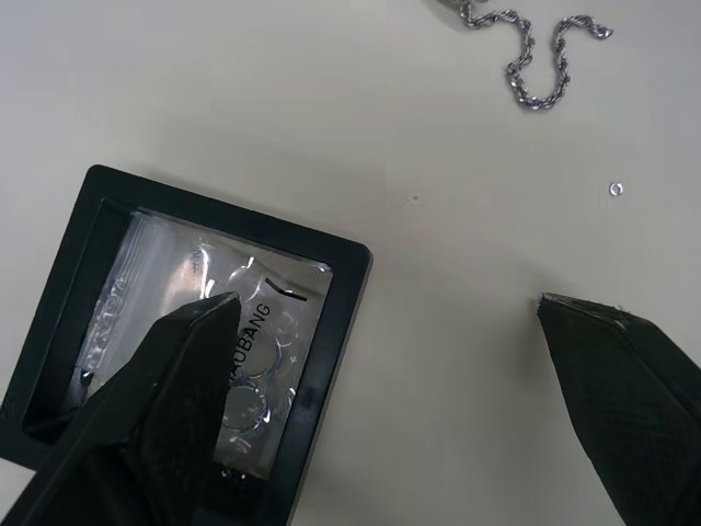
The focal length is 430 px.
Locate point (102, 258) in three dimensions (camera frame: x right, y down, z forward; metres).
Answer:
(-0.060, -0.001, 0.104)

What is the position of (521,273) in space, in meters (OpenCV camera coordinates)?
(0.042, 0.003, 0.104)

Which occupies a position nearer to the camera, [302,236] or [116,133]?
[302,236]

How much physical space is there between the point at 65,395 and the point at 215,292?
4.3 centimetres

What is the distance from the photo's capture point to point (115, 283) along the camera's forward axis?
0.11 metres

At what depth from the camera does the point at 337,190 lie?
11.1 centimetres

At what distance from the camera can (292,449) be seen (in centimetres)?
9.0

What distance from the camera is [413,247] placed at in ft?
0.35

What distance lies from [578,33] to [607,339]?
83 mm

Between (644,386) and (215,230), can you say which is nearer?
(644,386)

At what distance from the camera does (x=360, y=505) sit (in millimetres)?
100

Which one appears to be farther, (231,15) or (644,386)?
(231,15)

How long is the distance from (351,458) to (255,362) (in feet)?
0.11

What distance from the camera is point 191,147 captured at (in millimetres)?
116

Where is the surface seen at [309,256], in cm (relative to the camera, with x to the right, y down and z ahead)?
(-0.9, -0.1, 9.4)

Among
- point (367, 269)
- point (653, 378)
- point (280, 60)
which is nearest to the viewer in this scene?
point (653, 378)

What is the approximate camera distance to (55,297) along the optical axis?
0.10 metres

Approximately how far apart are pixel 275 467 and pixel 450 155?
84mm

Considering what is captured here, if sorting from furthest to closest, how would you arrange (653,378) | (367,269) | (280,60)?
(280,60) > (367,269) > (653,378)

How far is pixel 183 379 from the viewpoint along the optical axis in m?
0.07

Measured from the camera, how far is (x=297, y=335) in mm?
103

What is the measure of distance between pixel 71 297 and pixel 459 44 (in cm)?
11.5

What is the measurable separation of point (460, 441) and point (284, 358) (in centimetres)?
4.5
